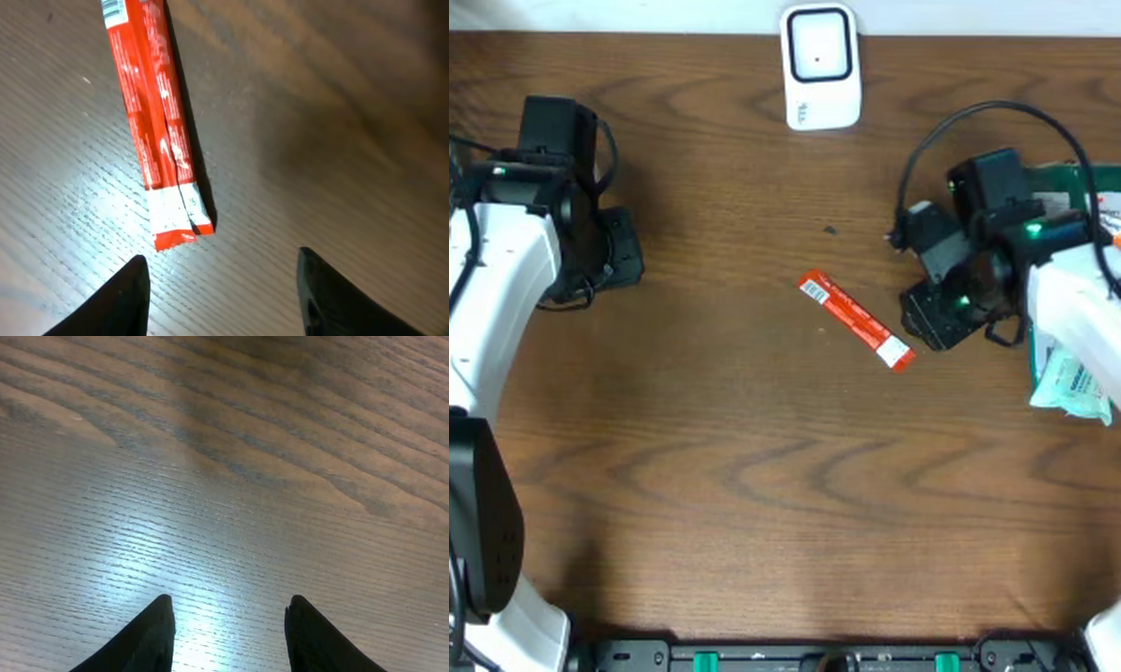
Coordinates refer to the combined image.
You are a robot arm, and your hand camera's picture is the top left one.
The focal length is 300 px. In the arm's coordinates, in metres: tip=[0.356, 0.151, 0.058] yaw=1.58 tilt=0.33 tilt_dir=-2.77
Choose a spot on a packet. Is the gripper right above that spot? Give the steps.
Packet: pixel (157, 122)
Going straight down, the gripper lands at: (231, 215)
Offset right in the image ≈ -0.037 m
Offset up in the image ≈ 0.049 m
Image right, in the arm's axes = (cos(yaw), sin(yaw)) = (cos(1.58), sin(1.58)) = (-0.009, 1.000)
Image up, in the arm's axes = (-sin(yaw), cos(yaw)) = (-1.000, -0.009)
Move = offset right × image right + offset up × image up = -0.037 × (-0.009, 1.000) + 0.049 × (-1.000, -0.009) = (-0.049, -0.037) m
Target = tip + move = (0.356, 0.151) + (-0.049, -0.037) = (0.307, 0.114) m
Distance to move = √((-0.049)² + (-0.037)²) = 0.061 m
Lined up (within 0.02 m)? 0.061 ≥ 0.02, so no
